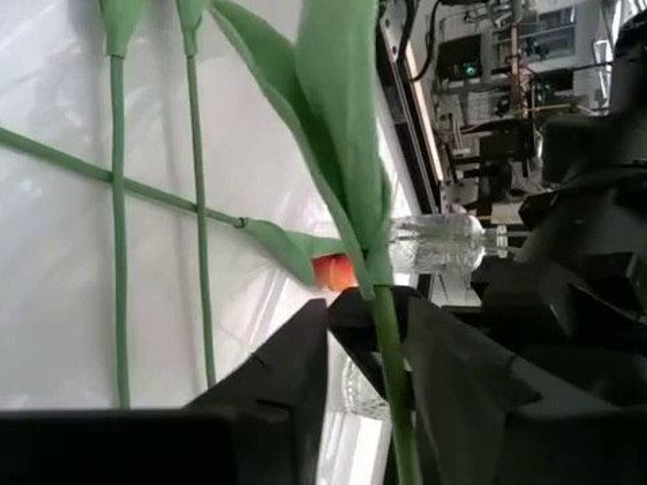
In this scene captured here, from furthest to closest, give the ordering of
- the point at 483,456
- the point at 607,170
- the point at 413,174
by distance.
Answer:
the point at 413,174, the point at 607,170, the point at 483,456

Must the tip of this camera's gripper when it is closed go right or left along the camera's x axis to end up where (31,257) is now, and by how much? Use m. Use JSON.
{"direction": "left", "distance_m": 0.117}

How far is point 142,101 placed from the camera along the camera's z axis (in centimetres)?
20.3

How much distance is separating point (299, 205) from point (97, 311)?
7.05 inches

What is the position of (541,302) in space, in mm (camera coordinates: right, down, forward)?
(64, 18, 126)

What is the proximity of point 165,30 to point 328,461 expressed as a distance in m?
0.328

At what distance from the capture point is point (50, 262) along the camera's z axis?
0.162 meters

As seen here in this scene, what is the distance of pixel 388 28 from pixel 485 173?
473.3cm

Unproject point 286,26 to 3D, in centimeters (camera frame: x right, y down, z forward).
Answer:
(-2.7, -16.0, 32.2)

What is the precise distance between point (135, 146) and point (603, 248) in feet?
0.627

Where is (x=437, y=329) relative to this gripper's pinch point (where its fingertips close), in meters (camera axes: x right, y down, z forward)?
(0.010, -0.002, -0.024)

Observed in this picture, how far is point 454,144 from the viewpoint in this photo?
509.0 centimetres

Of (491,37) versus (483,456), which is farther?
(491,37)

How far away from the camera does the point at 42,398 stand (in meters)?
0.157

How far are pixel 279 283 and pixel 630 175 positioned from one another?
0.210 metres

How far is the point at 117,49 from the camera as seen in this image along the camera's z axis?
18.5 centimetres

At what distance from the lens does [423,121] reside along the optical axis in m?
0.623

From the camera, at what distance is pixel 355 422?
410 millimetres

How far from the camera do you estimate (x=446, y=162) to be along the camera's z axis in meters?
4.973

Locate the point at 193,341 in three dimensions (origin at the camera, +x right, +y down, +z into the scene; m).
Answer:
(-0.067, 0.051, 0.226)

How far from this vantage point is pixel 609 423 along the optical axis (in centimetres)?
3.9

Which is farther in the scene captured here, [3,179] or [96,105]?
[96,105]

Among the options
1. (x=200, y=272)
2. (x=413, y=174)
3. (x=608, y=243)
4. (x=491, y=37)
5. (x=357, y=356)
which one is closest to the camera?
(x=608, y=243)

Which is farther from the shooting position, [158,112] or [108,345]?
[158,112]

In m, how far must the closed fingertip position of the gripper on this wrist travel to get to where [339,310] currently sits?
0.082

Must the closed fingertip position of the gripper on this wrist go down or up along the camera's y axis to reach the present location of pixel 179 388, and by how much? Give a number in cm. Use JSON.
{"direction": "down", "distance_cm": 5.4}

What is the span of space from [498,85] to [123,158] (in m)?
5.372
